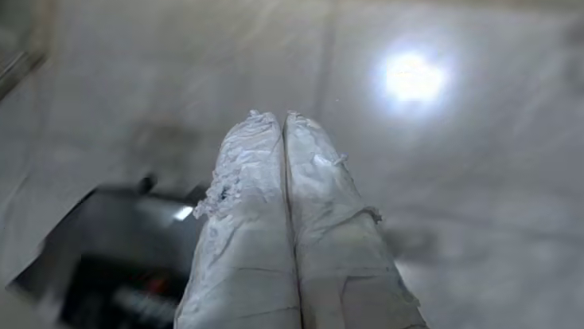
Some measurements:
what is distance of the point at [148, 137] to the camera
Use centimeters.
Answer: 95 cm
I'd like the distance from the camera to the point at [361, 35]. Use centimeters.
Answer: 86 cm
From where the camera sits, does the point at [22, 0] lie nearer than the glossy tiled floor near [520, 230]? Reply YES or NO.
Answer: NO
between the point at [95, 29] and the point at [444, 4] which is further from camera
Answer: the point at [95, 29]
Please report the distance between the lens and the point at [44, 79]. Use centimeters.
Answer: 99 cm
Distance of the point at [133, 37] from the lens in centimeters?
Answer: 94 cm
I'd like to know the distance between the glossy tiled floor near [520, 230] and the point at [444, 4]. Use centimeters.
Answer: 37 cm
